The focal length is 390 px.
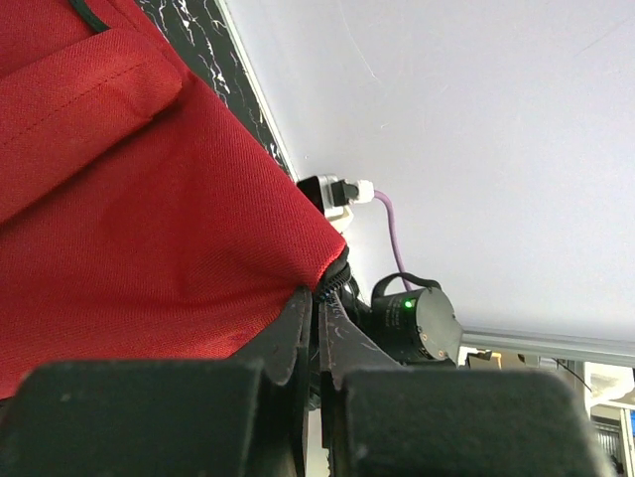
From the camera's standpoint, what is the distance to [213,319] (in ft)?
0.524

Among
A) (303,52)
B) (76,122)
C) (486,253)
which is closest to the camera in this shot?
(76,122)

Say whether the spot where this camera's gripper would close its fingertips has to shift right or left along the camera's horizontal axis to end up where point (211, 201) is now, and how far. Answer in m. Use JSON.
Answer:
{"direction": "left", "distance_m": 0.044}

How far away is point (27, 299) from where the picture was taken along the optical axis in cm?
16.4

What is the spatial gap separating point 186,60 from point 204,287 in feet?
1.270

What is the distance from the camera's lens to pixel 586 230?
0.548 m

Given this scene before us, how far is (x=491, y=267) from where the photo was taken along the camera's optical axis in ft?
2.163

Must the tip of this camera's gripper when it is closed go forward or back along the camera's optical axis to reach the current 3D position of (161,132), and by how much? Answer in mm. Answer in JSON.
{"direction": "forward", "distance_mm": 50}

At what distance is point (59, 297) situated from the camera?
0.166 meters

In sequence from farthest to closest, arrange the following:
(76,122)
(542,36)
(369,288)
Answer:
(369,288)
(542,36)
(76,122)

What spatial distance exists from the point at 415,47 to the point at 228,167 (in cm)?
42.5

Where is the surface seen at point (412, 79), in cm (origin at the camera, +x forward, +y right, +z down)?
(51.9, 12.6, -22.0)

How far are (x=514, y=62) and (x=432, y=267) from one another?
0.367 metres

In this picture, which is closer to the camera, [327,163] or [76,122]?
[76,122]

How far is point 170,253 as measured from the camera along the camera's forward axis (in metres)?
0.172

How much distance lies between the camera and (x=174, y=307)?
0.164m

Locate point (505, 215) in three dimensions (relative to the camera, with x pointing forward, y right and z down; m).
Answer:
(0.588, 0.285, -0.041)

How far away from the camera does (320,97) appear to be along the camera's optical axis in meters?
0.588

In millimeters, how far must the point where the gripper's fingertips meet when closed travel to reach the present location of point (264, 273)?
21

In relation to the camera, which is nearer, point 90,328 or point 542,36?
point 90,328

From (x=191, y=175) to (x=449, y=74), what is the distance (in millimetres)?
434

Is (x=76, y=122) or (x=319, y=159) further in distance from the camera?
(x=319, y=159)

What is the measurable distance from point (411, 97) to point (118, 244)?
466 mm

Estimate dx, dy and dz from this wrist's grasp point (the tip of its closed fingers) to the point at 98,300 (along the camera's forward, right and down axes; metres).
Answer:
(0.017, -0.094, 0.006)

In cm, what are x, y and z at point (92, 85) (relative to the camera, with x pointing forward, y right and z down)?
(18.2, -10.7, -7.4)

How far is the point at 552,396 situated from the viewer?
1.27 inches

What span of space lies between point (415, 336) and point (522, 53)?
14.73 inches
